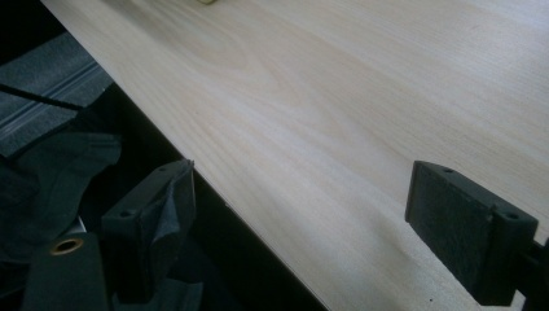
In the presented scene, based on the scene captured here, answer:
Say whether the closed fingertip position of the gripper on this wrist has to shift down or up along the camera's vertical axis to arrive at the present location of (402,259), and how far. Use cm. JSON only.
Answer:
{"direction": "down", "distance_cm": 3.5}

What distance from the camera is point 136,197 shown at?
0.070 m

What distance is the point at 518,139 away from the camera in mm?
129

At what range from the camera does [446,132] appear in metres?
0.135

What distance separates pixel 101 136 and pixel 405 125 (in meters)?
0.286

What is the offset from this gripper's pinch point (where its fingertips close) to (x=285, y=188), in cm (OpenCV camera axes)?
(-0.3, 0.9, 1.9)

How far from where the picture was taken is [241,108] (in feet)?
0.518

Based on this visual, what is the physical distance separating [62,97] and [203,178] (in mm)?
1246

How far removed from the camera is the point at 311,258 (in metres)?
0.116

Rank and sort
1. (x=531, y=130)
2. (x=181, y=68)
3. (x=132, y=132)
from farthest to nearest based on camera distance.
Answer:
(x=132, y=132) > (x=181, y=68) > (x=531, y=130)

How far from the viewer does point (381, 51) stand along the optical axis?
166 mm

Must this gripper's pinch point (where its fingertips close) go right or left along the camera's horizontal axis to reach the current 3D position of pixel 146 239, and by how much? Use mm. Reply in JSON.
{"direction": "left", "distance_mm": 38}

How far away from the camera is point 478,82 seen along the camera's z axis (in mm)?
146

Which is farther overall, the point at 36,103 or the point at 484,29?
the point at 36,103

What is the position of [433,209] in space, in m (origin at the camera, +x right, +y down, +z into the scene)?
(0.046, 0.016, 0.082)

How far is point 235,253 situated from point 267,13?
0.582 feet

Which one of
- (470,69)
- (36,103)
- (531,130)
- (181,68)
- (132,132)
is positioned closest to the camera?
(531,130)

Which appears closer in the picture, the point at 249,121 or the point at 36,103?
the point at 249,121

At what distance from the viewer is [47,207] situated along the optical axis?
241 millimetres

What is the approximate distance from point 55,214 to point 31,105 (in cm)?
116.8

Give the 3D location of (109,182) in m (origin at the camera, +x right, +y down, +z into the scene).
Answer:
(-0.153, 0.025, 0.260)

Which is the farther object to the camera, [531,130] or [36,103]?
[36,103]

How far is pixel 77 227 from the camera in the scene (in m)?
0.231

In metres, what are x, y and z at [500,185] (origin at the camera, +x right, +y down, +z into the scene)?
(0.097, 0.013, 0.120)

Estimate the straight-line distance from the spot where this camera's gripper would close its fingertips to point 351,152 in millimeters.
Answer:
38

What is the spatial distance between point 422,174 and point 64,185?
11.17 inches

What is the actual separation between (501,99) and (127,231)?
0.172 m
